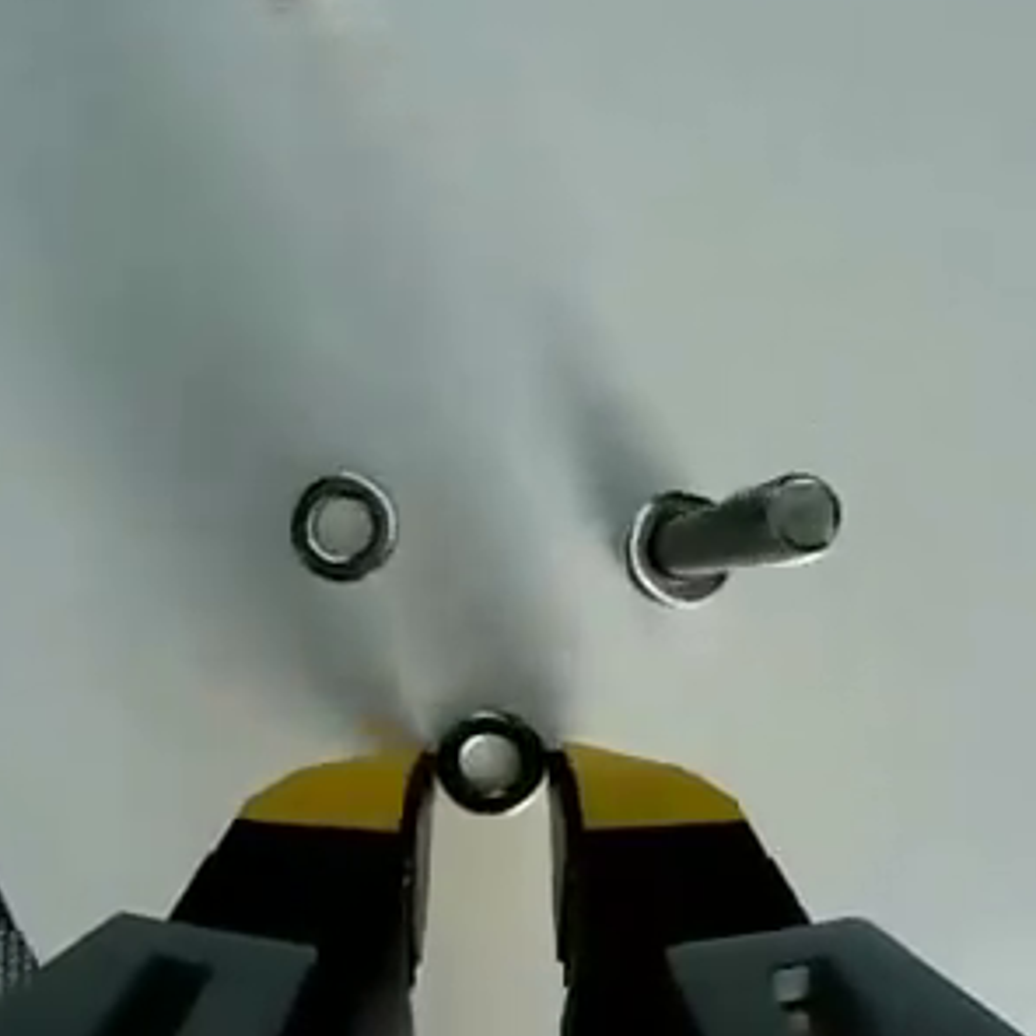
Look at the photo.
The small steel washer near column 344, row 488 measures 1.9cm across.
